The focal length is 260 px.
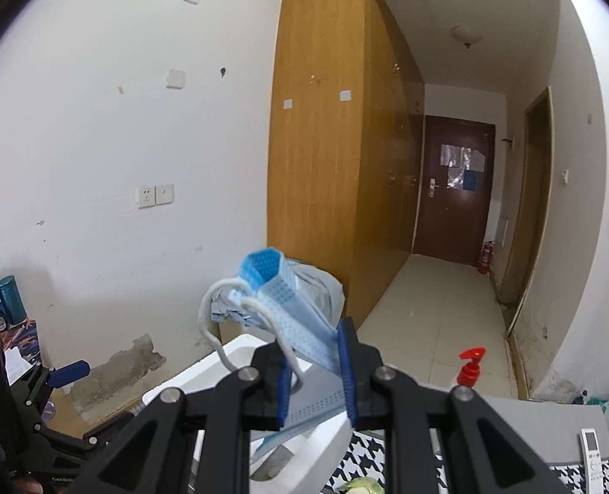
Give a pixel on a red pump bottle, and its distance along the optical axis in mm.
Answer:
(470,366), 245 mm

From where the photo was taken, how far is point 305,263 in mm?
1579

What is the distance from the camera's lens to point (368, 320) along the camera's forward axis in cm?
197.6

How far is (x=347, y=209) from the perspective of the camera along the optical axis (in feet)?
4.439

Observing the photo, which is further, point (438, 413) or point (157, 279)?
point (157, 279)

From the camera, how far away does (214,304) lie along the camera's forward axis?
4.189 ft

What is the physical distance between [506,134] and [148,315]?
416.3cm

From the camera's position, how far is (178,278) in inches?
45.38

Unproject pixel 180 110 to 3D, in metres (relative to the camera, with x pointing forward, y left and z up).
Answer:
(0.957, 0.562, 0.616)

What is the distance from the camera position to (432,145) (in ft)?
10.298

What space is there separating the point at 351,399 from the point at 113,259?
1105 millimetres

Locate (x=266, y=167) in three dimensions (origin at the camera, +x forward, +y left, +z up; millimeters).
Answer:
(1546, 239, 487)

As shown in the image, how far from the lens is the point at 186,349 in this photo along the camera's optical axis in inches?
48.71

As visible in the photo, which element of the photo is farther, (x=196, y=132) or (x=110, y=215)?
(x=196, y=132)

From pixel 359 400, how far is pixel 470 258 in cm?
391.5

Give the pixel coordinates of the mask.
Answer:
(288, 306)

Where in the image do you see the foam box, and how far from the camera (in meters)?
[311, 448], 0.175 meters

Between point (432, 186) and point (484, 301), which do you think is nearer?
point (484, 301)

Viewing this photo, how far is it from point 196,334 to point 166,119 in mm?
1095

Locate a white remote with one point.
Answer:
[593,467]

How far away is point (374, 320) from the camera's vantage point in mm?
1979
